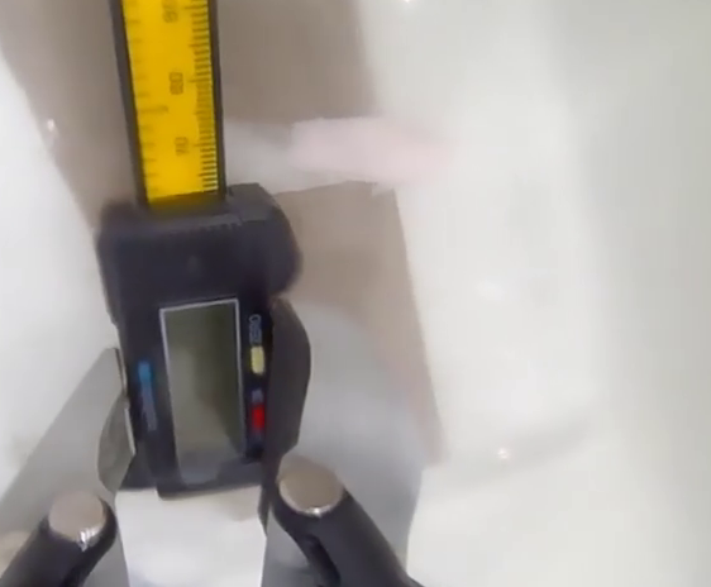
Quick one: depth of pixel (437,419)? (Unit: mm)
165 mm

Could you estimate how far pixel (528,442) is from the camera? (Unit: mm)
179 mm

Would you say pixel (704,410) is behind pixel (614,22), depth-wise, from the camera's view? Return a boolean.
True

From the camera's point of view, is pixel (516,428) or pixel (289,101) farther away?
Pixel (516,428)

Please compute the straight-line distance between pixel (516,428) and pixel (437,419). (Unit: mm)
24 mm

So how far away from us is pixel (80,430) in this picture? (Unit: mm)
96 mm

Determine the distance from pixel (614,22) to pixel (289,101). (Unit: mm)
60 mm

